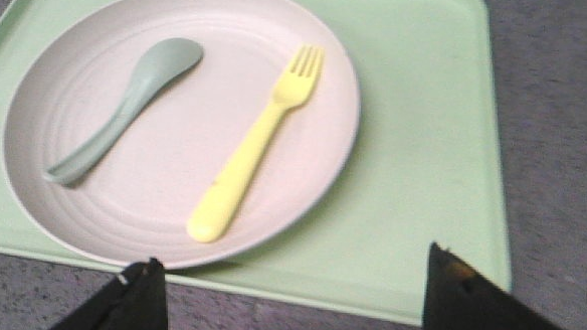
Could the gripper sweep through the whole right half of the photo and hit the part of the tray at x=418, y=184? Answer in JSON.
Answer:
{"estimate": "yes"}
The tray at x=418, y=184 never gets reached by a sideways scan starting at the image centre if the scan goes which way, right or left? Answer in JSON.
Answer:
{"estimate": "left"}
